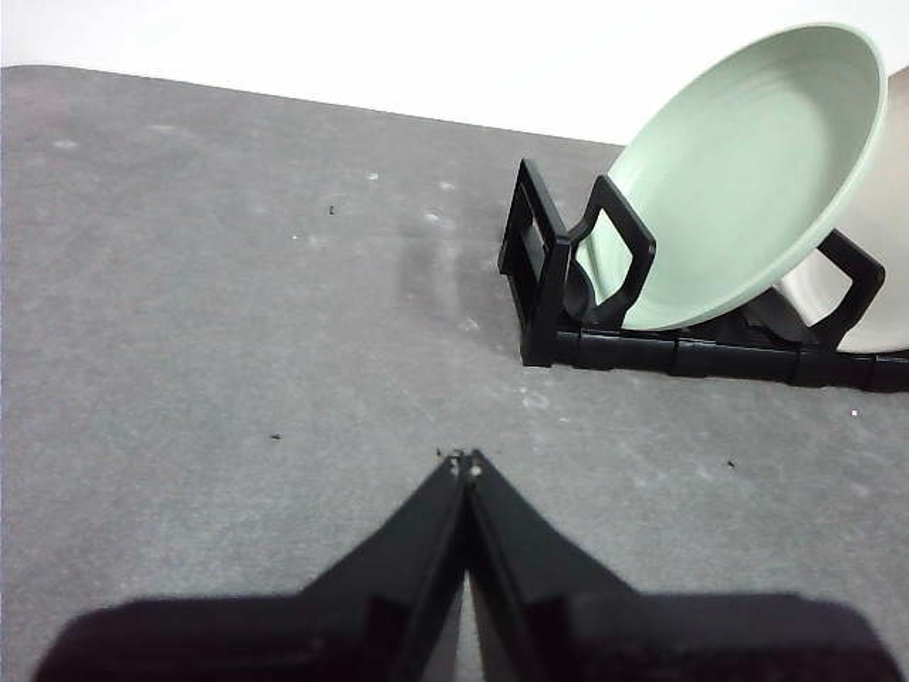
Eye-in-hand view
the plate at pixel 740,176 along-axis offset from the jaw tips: 28.3 centimeters
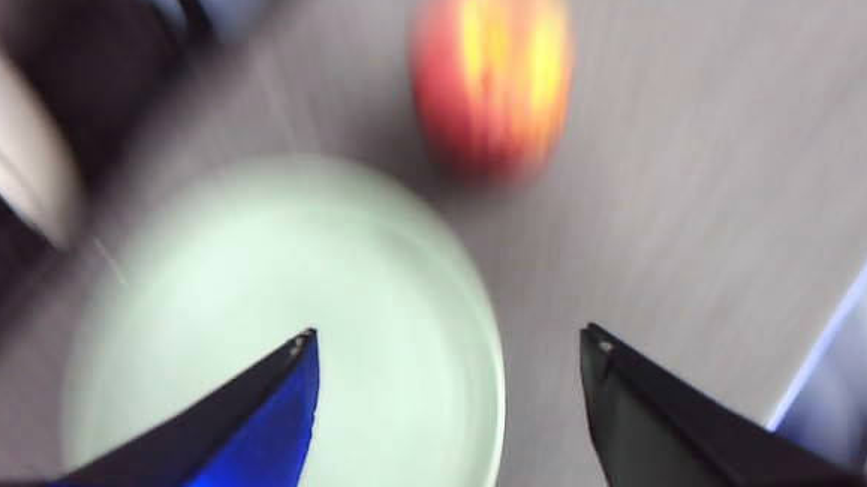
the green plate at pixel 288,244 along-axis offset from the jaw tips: 22.0 centimeters
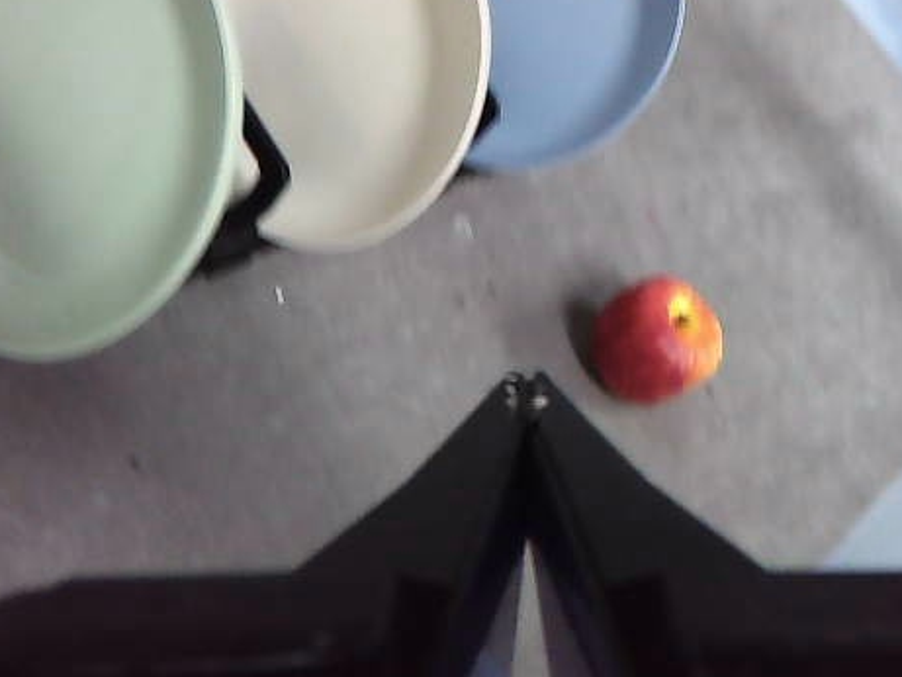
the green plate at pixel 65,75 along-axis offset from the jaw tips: 25.6 centimeters
